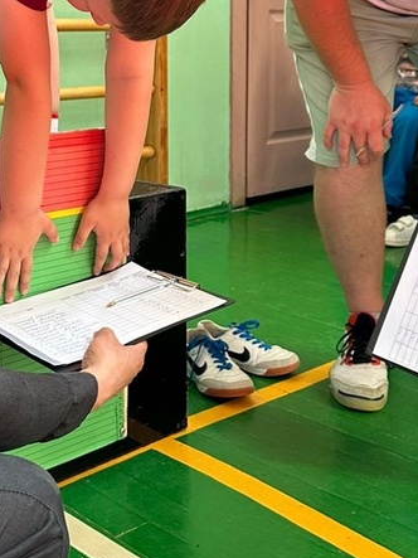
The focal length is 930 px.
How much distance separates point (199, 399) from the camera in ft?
5.92

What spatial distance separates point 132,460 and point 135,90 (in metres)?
0.60

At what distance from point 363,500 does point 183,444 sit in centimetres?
32

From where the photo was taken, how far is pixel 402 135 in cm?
312

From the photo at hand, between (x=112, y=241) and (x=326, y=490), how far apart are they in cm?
50

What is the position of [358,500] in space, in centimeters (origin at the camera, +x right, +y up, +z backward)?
(22, -32, -145)

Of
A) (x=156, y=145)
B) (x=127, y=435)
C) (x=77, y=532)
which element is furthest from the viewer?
(x=156, y=145)

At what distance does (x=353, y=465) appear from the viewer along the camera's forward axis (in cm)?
155

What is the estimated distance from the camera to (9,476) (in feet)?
2.86

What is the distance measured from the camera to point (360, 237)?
171 centimetres

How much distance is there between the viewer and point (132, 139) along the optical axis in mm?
1381

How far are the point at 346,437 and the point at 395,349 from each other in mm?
223

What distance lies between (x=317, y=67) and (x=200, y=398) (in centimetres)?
66

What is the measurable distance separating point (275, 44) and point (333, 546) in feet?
7.64

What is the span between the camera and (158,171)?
115 inches

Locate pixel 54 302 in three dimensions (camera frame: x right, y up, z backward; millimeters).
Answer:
(-220, -33, -1320)

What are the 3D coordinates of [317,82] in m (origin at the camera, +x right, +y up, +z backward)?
(0.20, 0.36, -1.70)

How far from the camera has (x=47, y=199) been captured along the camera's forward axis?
1.33m

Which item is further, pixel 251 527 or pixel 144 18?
pixel 251 527

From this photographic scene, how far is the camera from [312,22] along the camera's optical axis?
153 cm

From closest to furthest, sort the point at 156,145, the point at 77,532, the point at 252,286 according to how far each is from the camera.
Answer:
the point at 77,532 → the point at 252,286 → the point at 156,145

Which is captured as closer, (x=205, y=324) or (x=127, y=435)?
(x=127, y=435)

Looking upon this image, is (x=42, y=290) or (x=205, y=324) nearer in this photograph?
(x=42, y=290)
